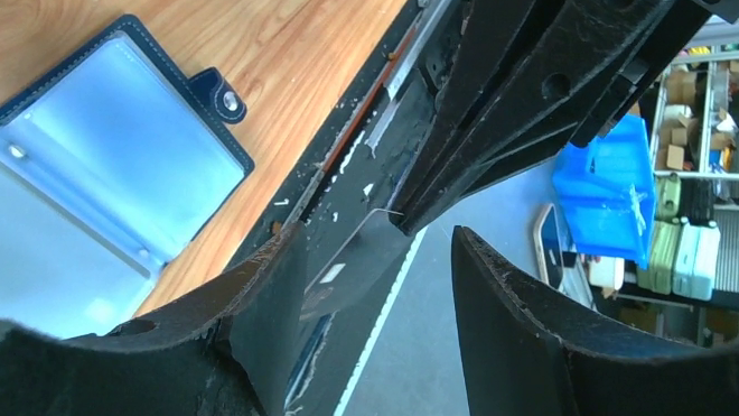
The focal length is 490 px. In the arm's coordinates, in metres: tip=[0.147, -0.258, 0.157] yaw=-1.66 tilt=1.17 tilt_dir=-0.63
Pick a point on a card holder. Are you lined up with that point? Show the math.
Card holder: at (62, 202)
Going straight down, the gripper lands at: (156, 209)
Offset right in the picture ≈ -0.041 m
Offset up in the picture ≈ 0.004 m
Picture right, in the arm's axes = (cos(yaw), sin(yaw)) = (cos(-1.66), sin(-1.66)) = (-0.089, -0.996)
Picture up, in the arm's axes = (-sin(yaw), cos(yaw)) = (0.996, -0.089)
Move = offset right × picture right + offset up × picture up = -0.041 × (-0.089, -0.996) + 0.004 × (0.996, -0.089) = (0.008, 0.040) m
Goal = tip + move = (0.147, -0.258) + (0.008, 0.040) = (0.155, -0.218) m
Length of the move = √(0.008² + 0.040²) = 0.041 m
Lined up (within 0.02 m)? 0.041 ≥ 0.02, so no
